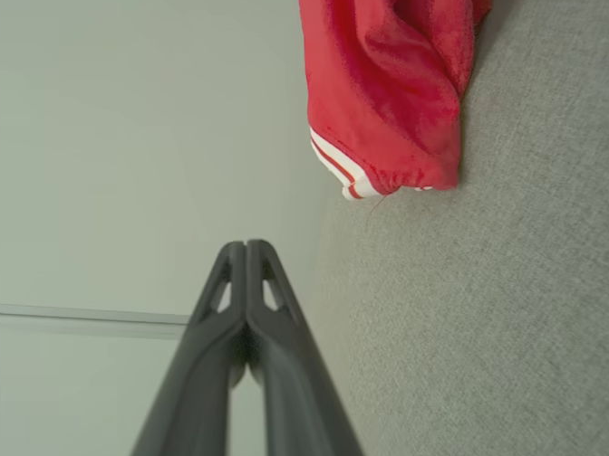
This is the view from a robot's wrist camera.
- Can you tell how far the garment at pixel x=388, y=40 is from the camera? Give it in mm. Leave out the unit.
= 212
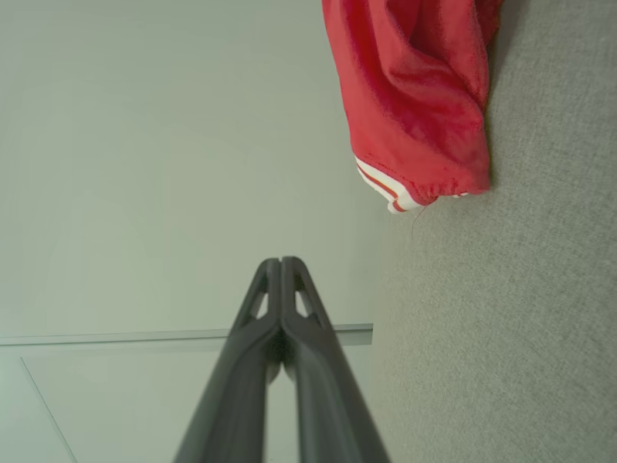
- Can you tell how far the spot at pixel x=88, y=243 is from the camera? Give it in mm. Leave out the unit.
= 503
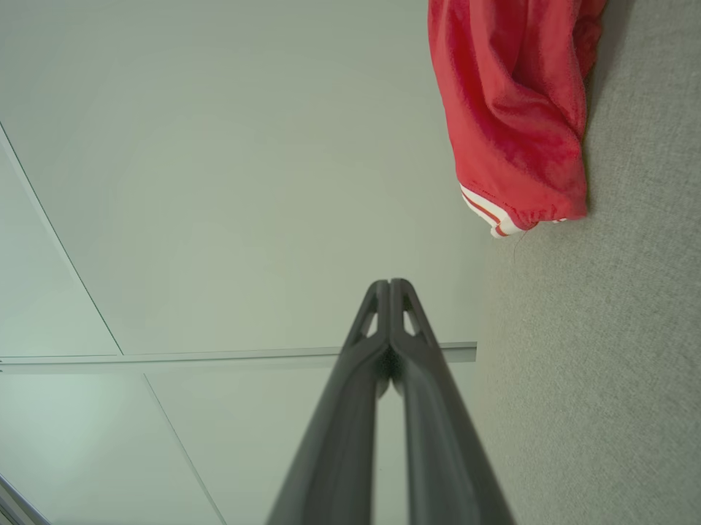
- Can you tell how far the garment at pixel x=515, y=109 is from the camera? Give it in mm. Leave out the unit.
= 194
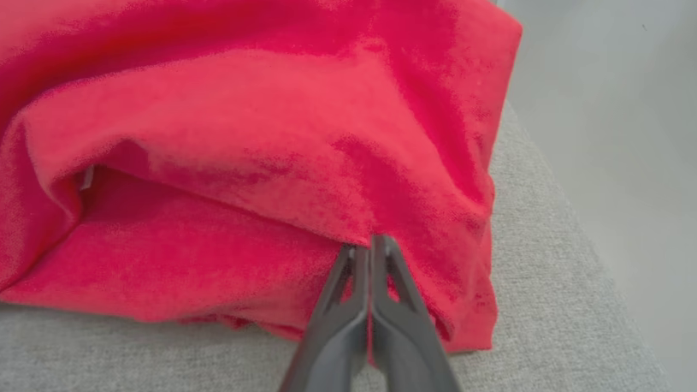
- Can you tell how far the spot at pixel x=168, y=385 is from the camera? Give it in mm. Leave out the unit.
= 113
